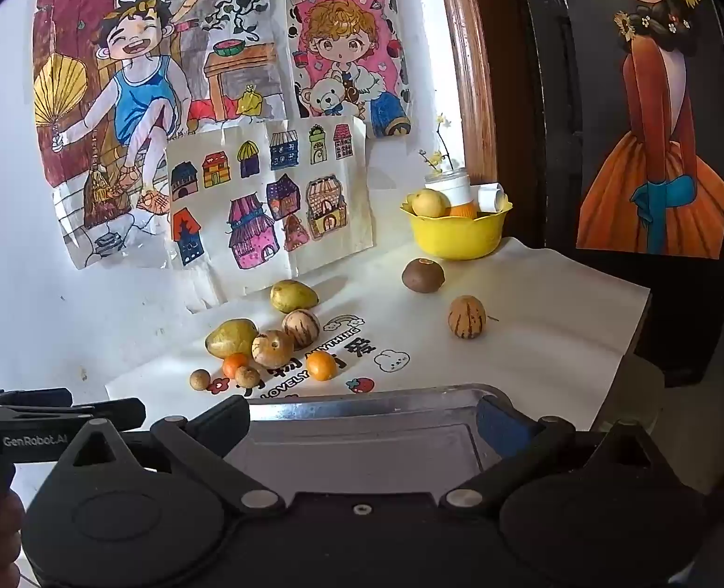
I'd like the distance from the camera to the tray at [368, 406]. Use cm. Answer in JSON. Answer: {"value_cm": 33.7}
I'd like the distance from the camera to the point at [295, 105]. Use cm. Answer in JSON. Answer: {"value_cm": 49.8}
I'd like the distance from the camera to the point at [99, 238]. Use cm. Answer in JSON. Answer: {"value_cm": 37.2}
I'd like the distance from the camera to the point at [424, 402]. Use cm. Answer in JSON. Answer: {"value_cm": 33.3}
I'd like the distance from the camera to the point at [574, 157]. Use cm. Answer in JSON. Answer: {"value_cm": 71.9}
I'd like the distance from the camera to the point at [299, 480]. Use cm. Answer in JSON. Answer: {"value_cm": 27.2}
